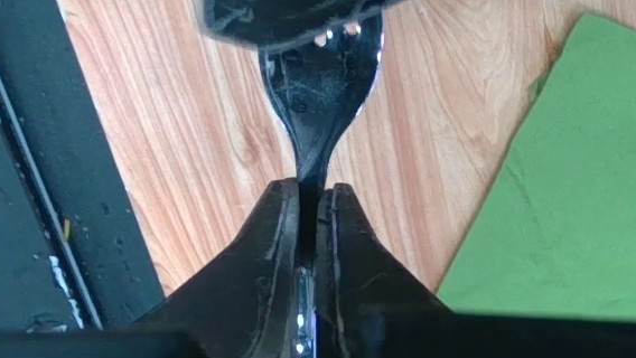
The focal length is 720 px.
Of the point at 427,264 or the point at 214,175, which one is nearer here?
the point at 214,175

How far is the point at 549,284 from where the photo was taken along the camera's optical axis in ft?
1.218

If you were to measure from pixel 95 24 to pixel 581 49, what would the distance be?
0.693 feet

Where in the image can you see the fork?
(319, 74)

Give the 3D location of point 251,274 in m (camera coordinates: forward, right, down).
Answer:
(0.096, -0.009, 0.012)

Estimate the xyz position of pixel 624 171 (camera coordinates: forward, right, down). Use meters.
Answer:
(0.351, 0.148, -0.004)

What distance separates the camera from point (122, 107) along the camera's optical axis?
30.6 cm

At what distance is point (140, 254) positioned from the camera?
1.106ft

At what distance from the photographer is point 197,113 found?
312 millimetres

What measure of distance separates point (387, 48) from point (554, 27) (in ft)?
0.252

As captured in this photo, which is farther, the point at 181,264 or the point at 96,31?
the point at 181,264

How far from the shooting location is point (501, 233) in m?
0.355

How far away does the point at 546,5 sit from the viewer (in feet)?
1.035

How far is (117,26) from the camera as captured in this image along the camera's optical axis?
0.292m

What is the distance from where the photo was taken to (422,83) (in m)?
0.321

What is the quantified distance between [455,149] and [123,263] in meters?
0.162

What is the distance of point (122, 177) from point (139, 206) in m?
0.016

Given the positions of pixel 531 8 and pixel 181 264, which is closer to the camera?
pixel 531 8
